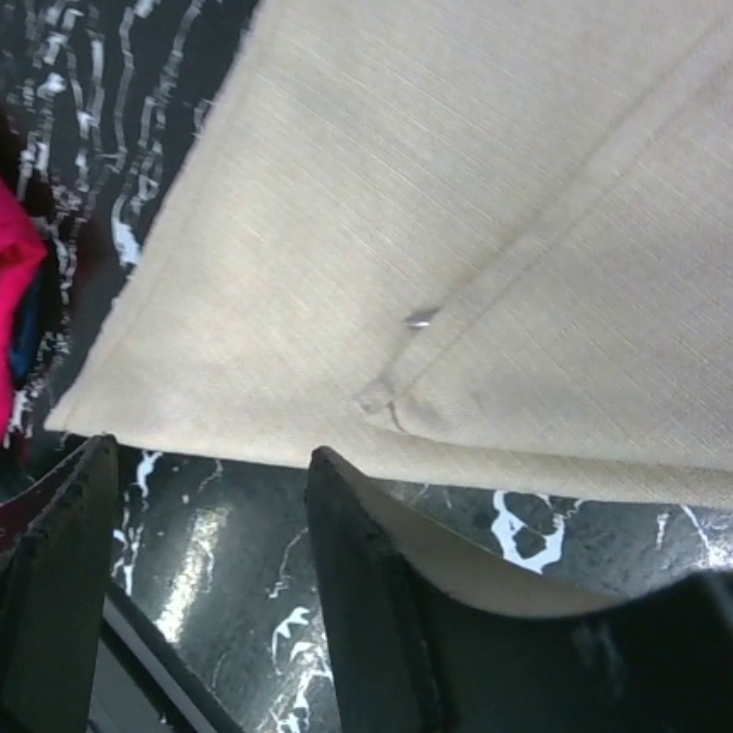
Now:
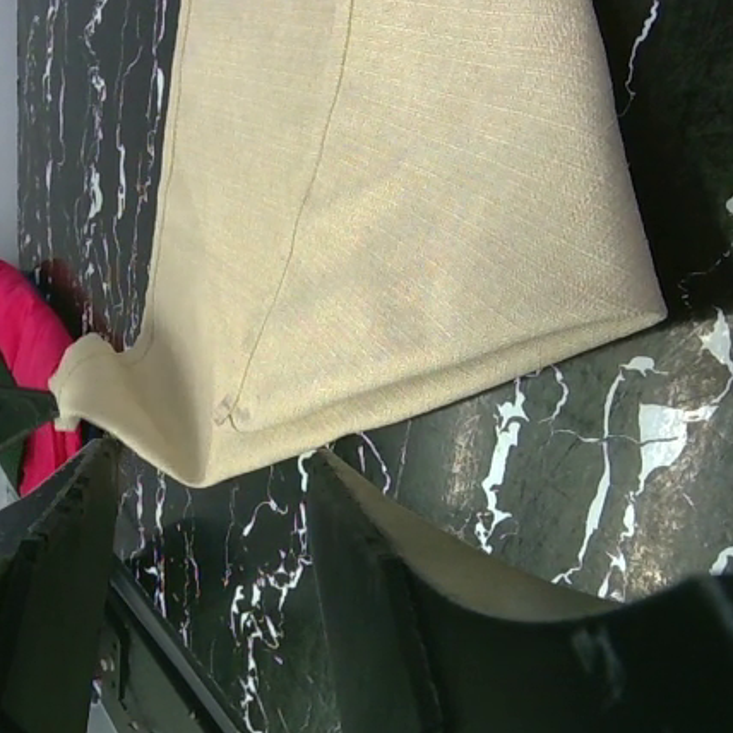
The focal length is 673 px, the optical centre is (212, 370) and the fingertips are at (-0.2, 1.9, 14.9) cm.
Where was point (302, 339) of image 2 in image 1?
[628, 336]
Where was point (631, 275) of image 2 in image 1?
out of view
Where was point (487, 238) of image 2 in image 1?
out of view
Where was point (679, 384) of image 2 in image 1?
out of view
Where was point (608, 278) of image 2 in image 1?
out of view
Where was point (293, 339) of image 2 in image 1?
[603, 329]
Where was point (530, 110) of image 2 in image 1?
out of view
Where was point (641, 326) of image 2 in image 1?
out of view
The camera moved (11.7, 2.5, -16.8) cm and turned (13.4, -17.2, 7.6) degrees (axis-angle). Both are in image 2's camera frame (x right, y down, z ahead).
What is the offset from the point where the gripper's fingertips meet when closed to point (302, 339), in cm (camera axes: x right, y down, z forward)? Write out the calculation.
Match in image 1: (628, 336)
Lens distortion: small
With the camera's turn undone = (628, 336) rotated by (-13.4, 17.2, -7.6) degrees = (988, 421)
Parallax in x = 988 − 302 = 686 px
Pixels from centre = 988 − 212 = 776 px
Depth = (focal length × move right − pixels from centre × move ahead) ÷ parallax = (673 × 11.7 − 776 × (-16.8)) ÷ 686 = (7874.1 − (-13036.8)) ÷ 686 = 20910.9 ÷ 686 = 30.5 cm
Right of the camera = (x − centre x) × depth ÷ focal length = (302 − 212) × 30.5 ÷ 673 = 4.1 cm
Down from the camera = (y − centre y) × depth ÷ focal length = (339 − 370) × 30.5 ÷ 673 = -1.4 cm
From the fingertips = (right, down, depth) − fingertips = (4.1, -1.4, 30.5) − (-0.2, 1.9, 14.9) = (4.3, -3.3, 15.6) cm
Between the fingers? no
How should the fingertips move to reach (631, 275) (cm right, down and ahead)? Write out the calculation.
Match in image 1: out of view, so can't triangulate
Estimated depth ≈ 16.4 cm
Right of the camera = (x − centre x) × depth ÷ focal length = (631 − 212) × 16.4 ÷ 673 = 10.2 cm
Down from the camera = (y − centre y) × depth ÷ focal length = (275 − 370) × 16.4 ÷ 673 = -2.3 cm
From the fingertips = (right, down, depth) − fingertips = (10.2, -2.3, 16.4) − (-0.2, 1.9, 14.9) = (10.4, -4.2, 1.5) cm
Between the fingers? no
